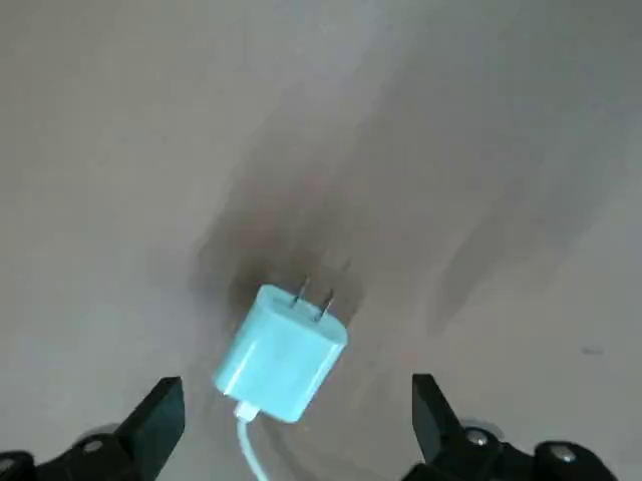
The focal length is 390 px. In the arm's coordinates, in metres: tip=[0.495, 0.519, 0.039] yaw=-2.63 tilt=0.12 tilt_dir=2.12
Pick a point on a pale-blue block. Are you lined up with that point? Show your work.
Pale-blue block: pixel (284, 353)
Where the gripper would land: (301, 371)
Gap right in the image ~ -0.008 m
Gap up in the image ~ 0.009 m
Image right, in the arm's axes = (cos(yaw), sin(yaw)) = (cos(-2.63), sin(-2.63)) = (-0.872, -0.490)
Image up, in the arm's axes = (-sin(yaw), cos(yaw)) = (0.490, -0.872)
Move = gap right * image right + gap up * image up = -0.008 * (-0.872, -0.490) + 0.009 * (0.490, -0.872) = (0.011, -0.004) m
New position = tip + move = (0.495, 0.519) + (0.011, -0.004) = (0.506, 0.515) m
Length of the move = sqrt(0.011**2 + (-0.004)**2) = 0.012 m
Lined up (within 0.02 m)? 0.012 < 0.02, so yes
